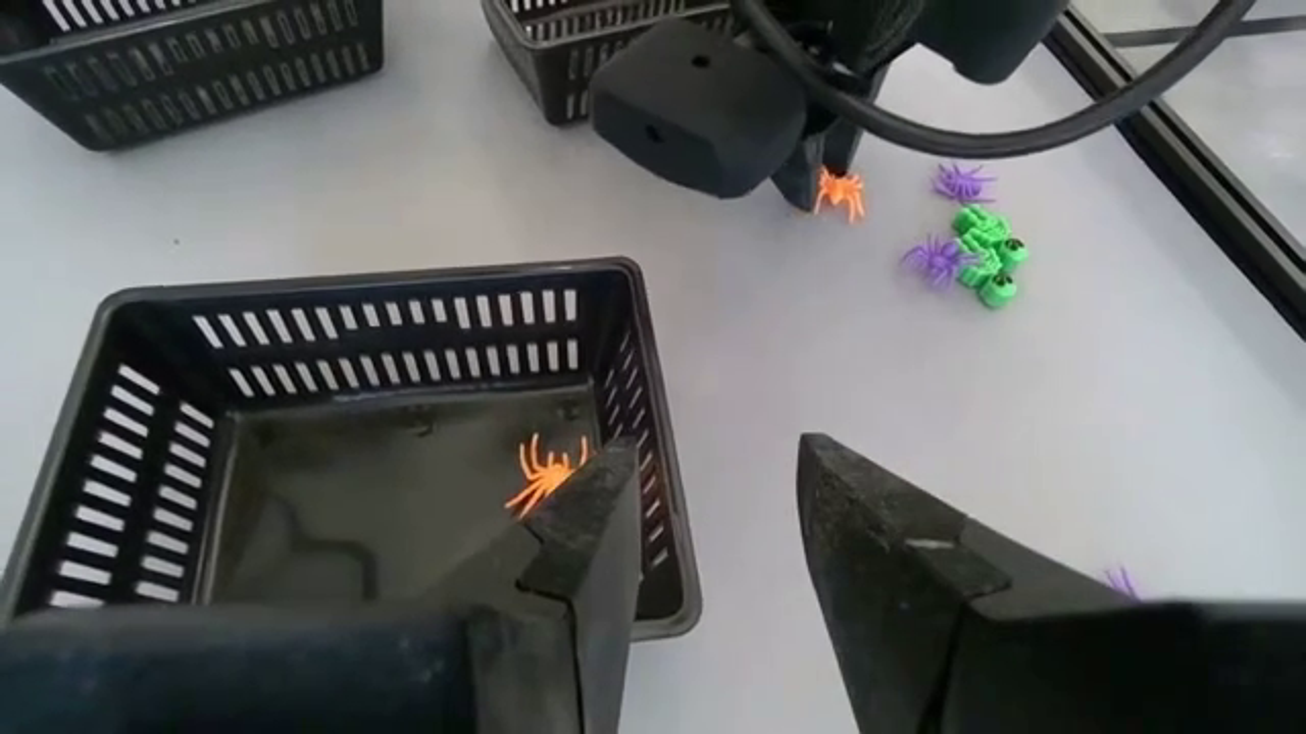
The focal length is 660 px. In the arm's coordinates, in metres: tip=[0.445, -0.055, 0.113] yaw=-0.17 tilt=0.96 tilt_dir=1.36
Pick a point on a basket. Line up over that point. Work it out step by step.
Basket: pixel (658, 535)
Where the gripper would land: (677, 579)
Error right in the picture: about -0.004 m
Error up in the picture: about 0.016 m
Picture right, in the arm's axes = (cos(yaw), sin(yaw)) = (cos(-0.17), sin(-0.17)) = (0.986, -0.169)
Picture up, in the arm's axes = (-sin(yaw), cos(yaw)) = (0.169, 0.986)
Move = error right * picture right + error up * picture up = -0.004 * (0.986, -0.169) + 0.016 * (0.169, 0.986) = (-0.001, 0.016) m
Goal = tip + move = (0.445, -0.055) + (-0.001, 0.016) = (0.444, -0.039) m
Length of the move = sqrt((-0.001)^2 + 0.016^2) = 0.016 m
Already lined up (within 0.02 m)? 0.016 < 0.02, so yes
